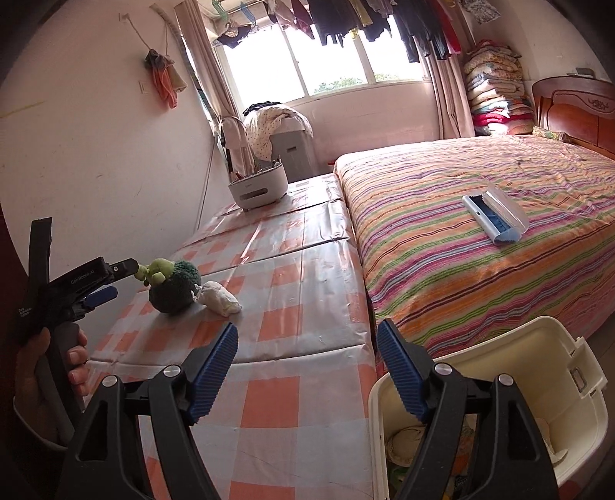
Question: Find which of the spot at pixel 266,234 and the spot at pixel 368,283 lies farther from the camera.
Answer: The spot at pixel 266,234.

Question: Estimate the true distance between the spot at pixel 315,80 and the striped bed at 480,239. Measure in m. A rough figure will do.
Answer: Approximately 2.71 meters.

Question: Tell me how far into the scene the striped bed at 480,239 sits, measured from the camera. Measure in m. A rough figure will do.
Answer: Approximately 0.29 meters.

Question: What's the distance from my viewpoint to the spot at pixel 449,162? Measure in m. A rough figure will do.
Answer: Approximately 0.68 meters.

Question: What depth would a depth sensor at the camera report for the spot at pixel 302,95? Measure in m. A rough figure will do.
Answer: Approximately 2.18 meters.

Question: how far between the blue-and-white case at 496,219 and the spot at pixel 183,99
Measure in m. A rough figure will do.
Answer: Approximately 1.68 meters.

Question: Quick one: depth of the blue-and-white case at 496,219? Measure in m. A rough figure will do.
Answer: Approximately 0.30 meters.

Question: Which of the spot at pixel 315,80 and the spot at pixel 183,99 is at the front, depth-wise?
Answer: The spot at pixel 183,99.

